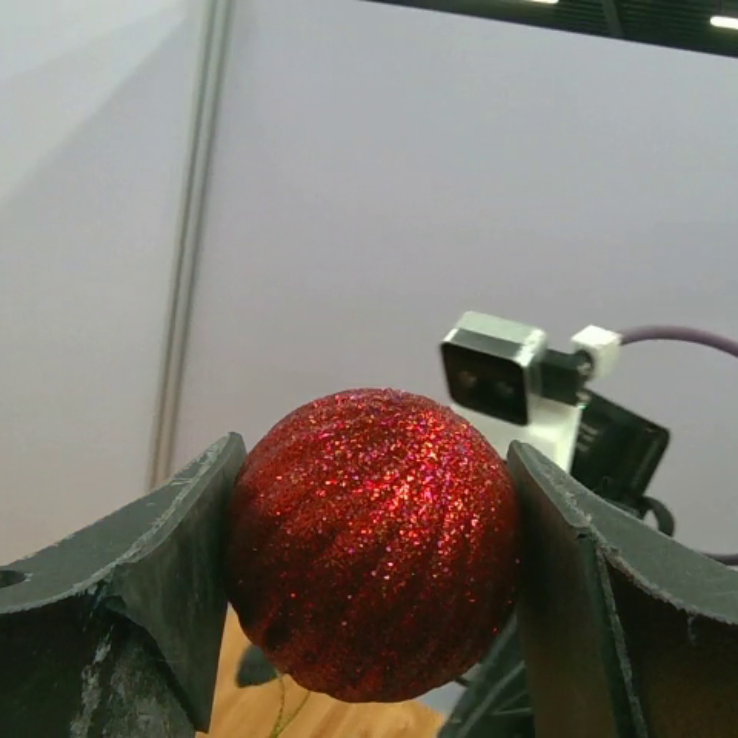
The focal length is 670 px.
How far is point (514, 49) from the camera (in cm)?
76.0
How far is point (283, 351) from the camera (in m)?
0.989
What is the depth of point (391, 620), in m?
0.101
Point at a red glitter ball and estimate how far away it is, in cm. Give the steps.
Position in the image: (371, 549)
Edge pixels: (372, 389), (372, 700)
Apparent span = 700 − 389 = 311 px
True span ≈ 5.2 cm
Depth = focal length × true span ÷ apparent span = 670 × 5.2 ÷ 311 = 11.2 cm
